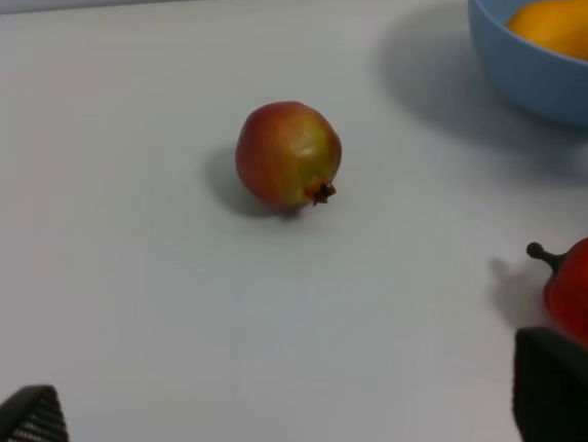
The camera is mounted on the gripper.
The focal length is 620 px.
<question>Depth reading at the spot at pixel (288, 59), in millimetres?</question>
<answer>533 millimeters</answer>
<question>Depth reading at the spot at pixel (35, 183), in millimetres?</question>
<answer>439 millimeters</answer>
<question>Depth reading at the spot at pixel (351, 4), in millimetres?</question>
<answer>587 millimeters</answer>
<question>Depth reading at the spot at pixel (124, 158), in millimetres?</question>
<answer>454 millimeters</answer>
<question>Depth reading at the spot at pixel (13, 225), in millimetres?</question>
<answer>414 millimeters</answer>
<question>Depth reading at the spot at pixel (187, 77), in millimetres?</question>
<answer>517 millimeters</answer>
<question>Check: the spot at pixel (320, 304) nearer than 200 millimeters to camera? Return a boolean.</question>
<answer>false</answer>
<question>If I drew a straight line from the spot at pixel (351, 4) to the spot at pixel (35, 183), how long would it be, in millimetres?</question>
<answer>329 millimeters</answer>
